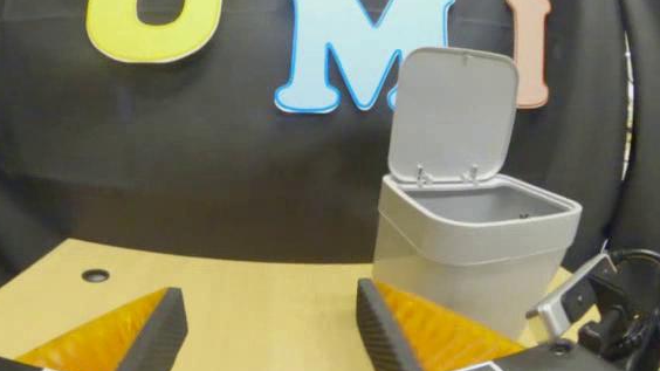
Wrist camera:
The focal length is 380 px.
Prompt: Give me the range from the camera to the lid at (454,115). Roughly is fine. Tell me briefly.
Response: Around 54 centimetres.

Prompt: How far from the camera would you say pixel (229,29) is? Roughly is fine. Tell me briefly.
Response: About 67 centimetres.

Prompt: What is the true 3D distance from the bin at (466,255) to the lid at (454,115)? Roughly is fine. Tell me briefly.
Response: Close to 26 centimetres.

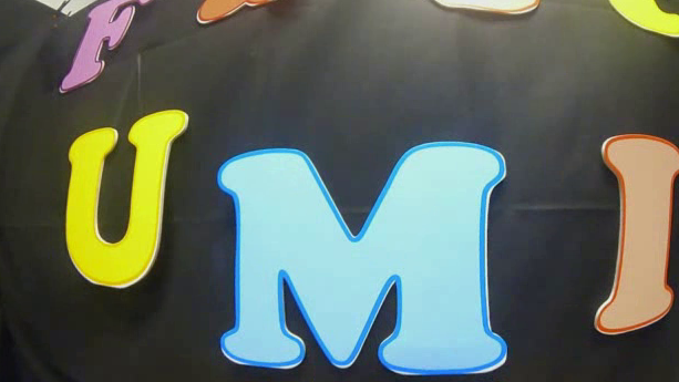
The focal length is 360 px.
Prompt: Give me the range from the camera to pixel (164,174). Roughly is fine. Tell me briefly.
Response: Around 47 centimetres.

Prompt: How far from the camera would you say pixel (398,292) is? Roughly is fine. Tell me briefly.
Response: About 36 centimetres.

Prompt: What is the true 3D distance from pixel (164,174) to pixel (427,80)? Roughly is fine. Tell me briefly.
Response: Close to 39 centimetres.

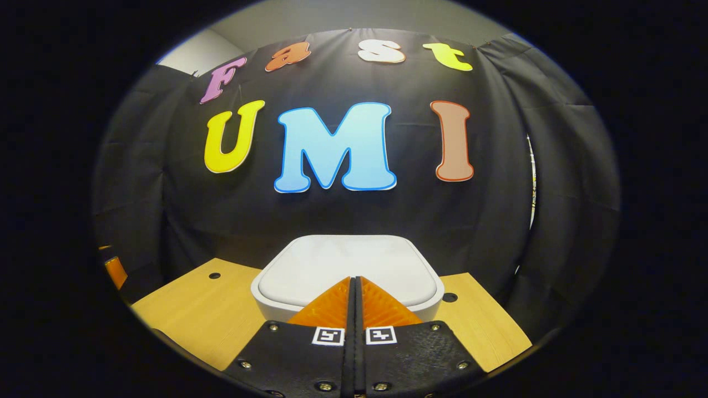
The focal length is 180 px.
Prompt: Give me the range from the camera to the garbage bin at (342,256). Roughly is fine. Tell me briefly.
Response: Around 23 centimetres.

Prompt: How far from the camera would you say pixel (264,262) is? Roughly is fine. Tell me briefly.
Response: About 58 centimetres.

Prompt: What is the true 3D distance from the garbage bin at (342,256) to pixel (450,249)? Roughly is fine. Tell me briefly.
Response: Close to 48 centimetres.

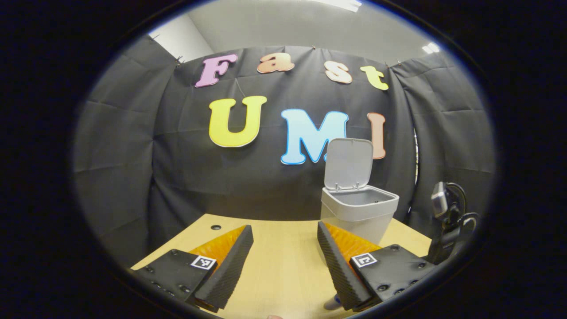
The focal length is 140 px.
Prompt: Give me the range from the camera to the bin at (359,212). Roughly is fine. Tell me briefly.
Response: Around 32 centimetres.

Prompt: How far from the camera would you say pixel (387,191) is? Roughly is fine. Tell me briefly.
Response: About 80 centimetres.

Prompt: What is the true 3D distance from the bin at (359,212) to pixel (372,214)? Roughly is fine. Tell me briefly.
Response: Close to 5 centimetres.

